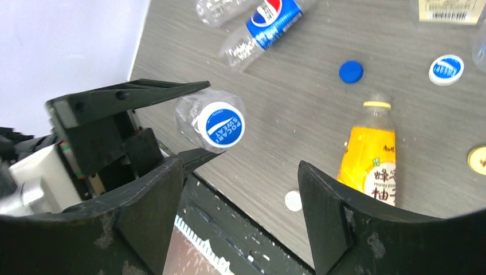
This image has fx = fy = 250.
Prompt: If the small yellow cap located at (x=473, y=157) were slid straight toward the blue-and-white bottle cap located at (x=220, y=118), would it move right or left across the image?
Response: Left

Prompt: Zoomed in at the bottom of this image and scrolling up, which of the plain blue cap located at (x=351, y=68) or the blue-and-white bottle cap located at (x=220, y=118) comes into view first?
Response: The blue-and-white bottle cap

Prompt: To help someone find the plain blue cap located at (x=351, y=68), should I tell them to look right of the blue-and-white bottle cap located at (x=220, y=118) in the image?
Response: Yes

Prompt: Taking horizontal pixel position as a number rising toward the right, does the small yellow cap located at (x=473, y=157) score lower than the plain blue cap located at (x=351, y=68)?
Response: No

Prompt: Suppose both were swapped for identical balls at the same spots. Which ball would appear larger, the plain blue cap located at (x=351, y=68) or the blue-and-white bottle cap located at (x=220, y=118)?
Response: The blue-and-white bottle cap

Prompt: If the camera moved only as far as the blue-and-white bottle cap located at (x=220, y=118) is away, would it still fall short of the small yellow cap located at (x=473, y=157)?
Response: Yes

